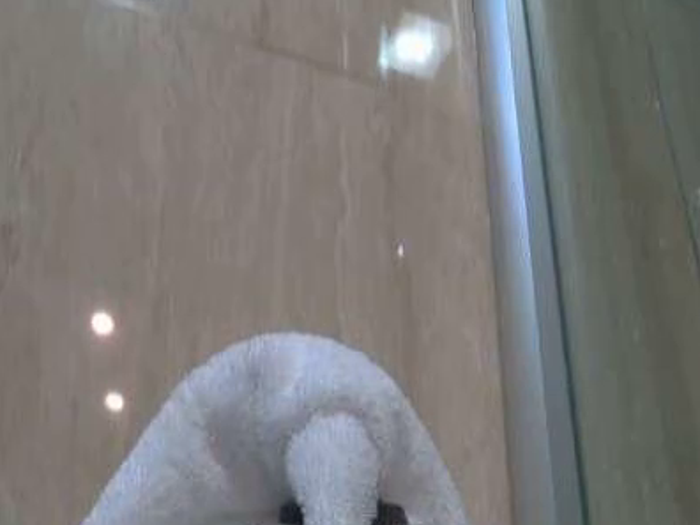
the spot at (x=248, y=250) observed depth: 43.2 cm.
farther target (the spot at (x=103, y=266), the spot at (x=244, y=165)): The spot at (x=244, y=165).
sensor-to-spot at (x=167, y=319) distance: 39.1 cm.
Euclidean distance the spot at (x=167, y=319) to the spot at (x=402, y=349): 17.8 cm.
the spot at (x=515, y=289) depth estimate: 47.8 cm.
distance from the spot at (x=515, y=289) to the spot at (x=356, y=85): 19.3 cm.
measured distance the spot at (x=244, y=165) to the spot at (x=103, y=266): 12.6 cm.
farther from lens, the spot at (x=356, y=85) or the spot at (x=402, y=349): The spot at (x=356, y=85).
